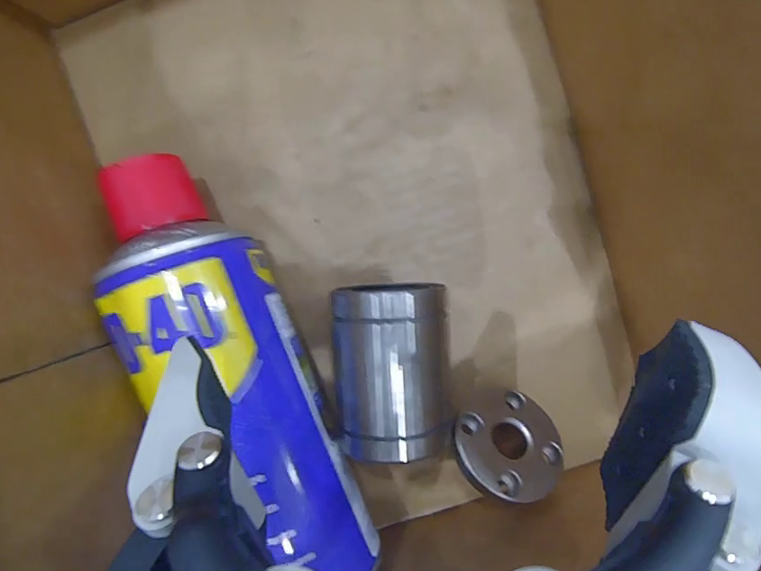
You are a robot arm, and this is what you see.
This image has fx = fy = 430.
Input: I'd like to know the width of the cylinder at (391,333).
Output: 2 inches
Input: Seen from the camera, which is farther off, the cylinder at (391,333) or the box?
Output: The cylinder
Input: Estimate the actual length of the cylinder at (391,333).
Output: 3 inches
